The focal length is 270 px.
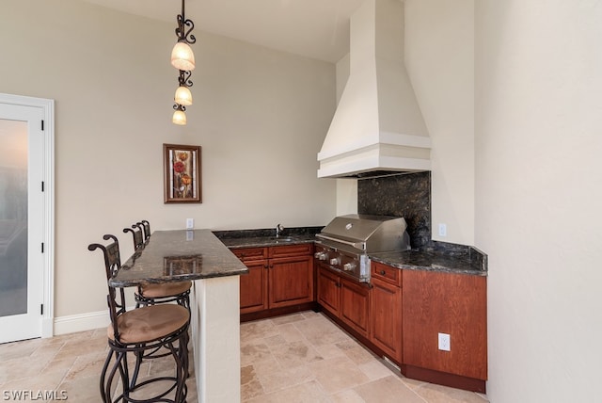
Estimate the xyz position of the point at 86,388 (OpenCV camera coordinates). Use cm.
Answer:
(-153, 133, 195)

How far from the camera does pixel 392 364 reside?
7.32 feet

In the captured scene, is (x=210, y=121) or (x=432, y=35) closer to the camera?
(x=432, y=35)

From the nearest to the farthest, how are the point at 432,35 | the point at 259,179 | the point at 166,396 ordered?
the point at 166,396
the point at 432,35
the point at 259,179

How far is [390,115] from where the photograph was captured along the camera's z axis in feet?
8.20

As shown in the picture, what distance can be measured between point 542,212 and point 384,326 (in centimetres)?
148

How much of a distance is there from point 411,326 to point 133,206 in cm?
301

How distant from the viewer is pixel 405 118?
2.57 meters

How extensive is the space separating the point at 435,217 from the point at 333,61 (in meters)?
2.84

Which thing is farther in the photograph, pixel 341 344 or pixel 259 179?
pixel 259 179

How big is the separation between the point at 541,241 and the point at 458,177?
3.93ft

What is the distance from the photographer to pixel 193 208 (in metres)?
3.32

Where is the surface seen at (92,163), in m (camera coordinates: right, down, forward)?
(-2.21, -0.40, 2.90)

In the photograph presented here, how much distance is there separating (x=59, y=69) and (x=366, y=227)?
3489mm

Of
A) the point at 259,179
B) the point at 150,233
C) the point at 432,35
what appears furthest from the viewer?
the point at 259,179

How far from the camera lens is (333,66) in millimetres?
4164

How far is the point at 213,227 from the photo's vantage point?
3426mm

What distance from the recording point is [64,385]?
198 cm

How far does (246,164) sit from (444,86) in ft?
7.79

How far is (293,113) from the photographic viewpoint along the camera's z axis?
12.8 feet

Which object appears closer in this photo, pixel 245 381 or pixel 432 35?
pixel 245 381

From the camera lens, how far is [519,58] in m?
1.42

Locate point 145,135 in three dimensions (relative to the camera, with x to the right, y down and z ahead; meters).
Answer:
(-1.77, -0.75, 3.11)
